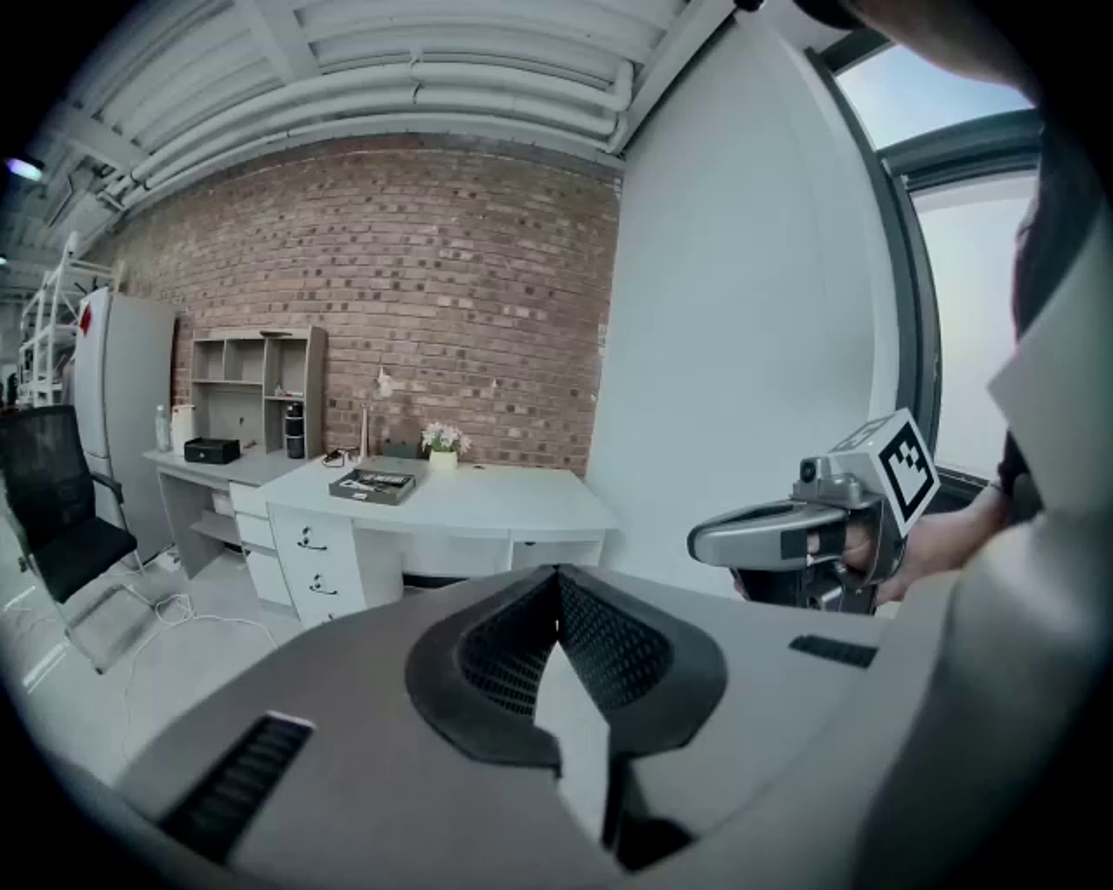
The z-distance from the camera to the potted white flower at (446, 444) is 108.8 cm.
